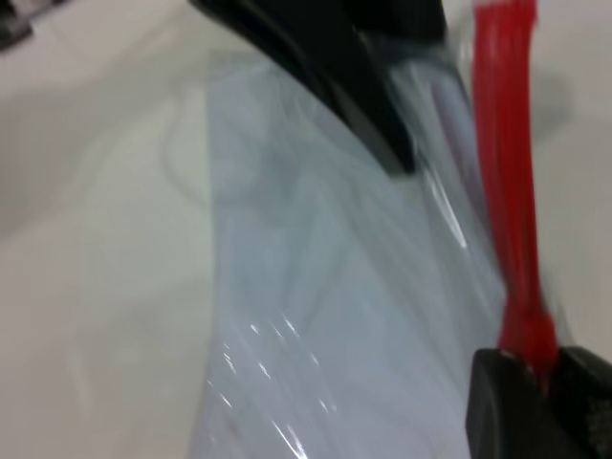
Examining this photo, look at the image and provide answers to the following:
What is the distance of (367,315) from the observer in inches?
11.57

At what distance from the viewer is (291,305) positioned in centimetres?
30.9

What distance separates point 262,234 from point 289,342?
0.063m

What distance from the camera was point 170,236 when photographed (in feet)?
1.158

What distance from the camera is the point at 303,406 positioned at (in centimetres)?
29.0

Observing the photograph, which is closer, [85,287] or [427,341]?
[427,341]

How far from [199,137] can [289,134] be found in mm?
64

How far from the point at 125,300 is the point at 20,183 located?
132 mm

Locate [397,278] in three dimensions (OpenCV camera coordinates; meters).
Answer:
(0.049, 0.022, 0.293)

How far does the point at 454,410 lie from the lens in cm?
26.6

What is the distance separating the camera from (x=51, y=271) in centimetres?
37.7

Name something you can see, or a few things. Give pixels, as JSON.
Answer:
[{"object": "red strip", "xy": [506, 143]}]

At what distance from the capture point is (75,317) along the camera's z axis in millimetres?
360

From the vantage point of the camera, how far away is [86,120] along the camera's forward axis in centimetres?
40.6

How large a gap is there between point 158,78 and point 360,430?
10.30 inches

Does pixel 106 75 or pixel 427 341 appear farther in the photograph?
pixel 106 75

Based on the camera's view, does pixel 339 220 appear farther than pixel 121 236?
No

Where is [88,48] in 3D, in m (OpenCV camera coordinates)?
(-0.154, -0.135, 0.426)
